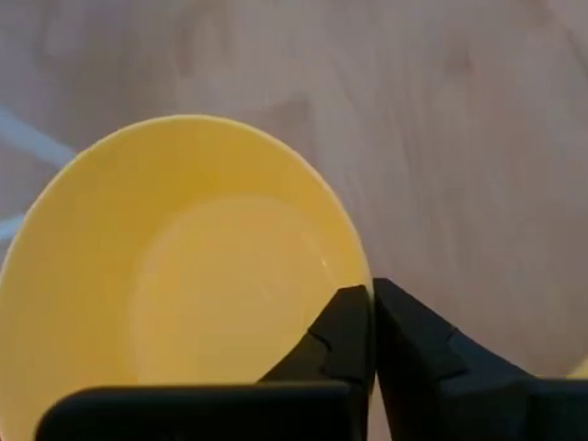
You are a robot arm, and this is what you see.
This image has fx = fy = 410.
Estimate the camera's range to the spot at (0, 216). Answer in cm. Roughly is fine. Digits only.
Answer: 30
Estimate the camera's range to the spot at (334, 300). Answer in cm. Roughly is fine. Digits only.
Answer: 9
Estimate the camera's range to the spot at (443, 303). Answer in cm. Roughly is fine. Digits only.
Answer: 17
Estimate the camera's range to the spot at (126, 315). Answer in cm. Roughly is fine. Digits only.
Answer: 15
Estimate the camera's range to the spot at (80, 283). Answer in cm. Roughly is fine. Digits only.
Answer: 14
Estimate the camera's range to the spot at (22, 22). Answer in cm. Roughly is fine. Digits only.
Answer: 39
